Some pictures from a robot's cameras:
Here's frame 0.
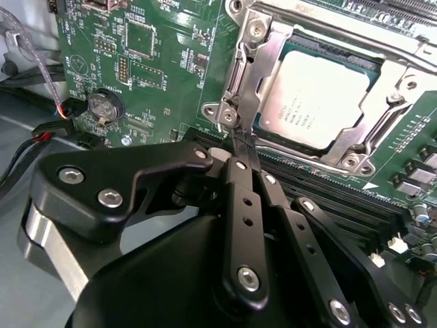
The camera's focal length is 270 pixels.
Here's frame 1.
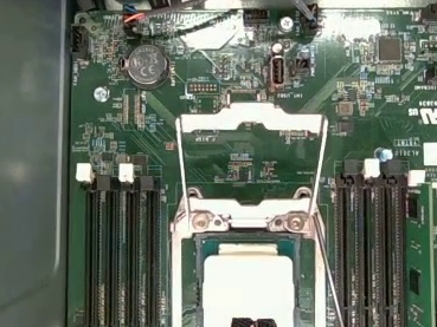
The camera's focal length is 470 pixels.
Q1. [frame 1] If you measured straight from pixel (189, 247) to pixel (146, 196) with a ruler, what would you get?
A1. Taking depth into account, pixel (189, 247) and pixel (146, 196) are 3.3cm apart.

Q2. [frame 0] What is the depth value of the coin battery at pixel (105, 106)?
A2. Measured from the camera, the coin battery at pixel (105, 106) is 16.9cm away.

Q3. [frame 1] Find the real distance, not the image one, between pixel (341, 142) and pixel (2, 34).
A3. The estimated distance from pixel (2, 34) to pixel (341, 142) is 15.9cm.

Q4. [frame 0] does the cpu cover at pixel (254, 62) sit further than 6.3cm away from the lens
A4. Yes

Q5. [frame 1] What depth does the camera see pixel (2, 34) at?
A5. The estimated depth of pixel (2, 34) from the camera is 17.6cm.

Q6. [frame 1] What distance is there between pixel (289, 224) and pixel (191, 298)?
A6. Between pixel (289, 224) and pixel (191, 298), the distance is 6.0cm.

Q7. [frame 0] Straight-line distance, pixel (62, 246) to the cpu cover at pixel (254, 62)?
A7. Taking depth into account, pixel (62, 246) and the cpu cover at pixel (254, 62) are 10.4cm apart.

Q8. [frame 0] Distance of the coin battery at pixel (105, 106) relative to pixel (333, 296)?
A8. Going straight from pixel (333, 296) to the coin battery at pixel (105, 106) covers 15.8cm.

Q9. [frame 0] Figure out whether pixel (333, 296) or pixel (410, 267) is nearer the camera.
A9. For pixel (410, 267) versus pixel (333, 296), closer to the camera is pixel (333, 296).

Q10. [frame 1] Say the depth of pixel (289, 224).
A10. In camera coordinates, pixel (289, 224) has a depth of 22.8cm.

